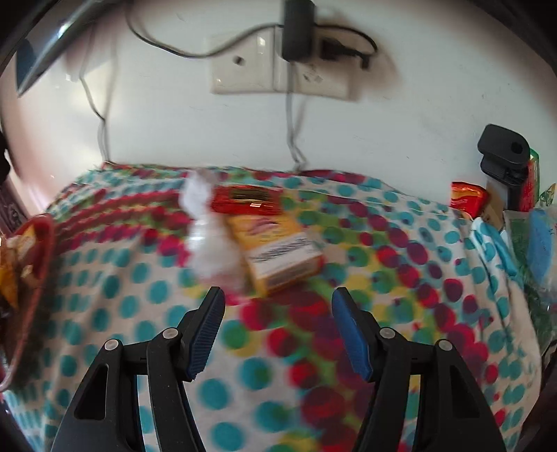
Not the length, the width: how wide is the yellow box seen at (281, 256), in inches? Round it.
2 in
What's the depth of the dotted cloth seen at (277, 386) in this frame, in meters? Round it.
0.12 m
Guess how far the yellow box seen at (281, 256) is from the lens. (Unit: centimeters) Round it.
16 cm
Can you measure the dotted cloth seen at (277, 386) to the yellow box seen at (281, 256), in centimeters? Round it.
10 cm
